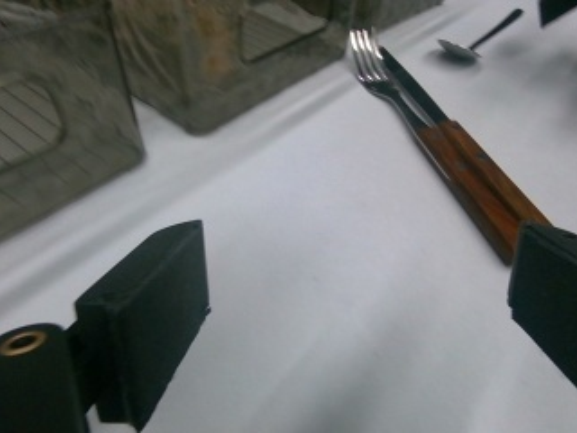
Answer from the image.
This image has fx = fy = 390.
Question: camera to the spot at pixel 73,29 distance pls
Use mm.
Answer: Approx. 147mm.

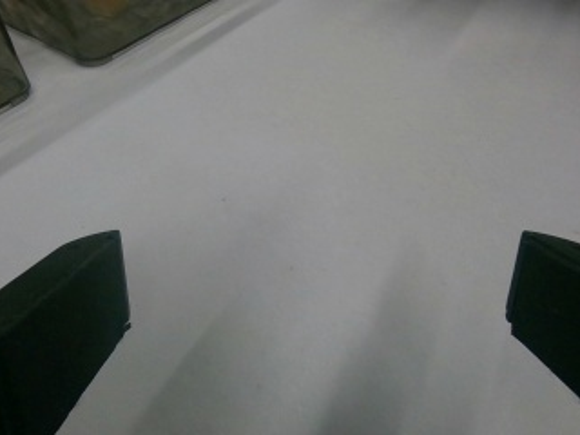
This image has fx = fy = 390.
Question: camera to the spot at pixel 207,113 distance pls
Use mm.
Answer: Approx. 193mm.

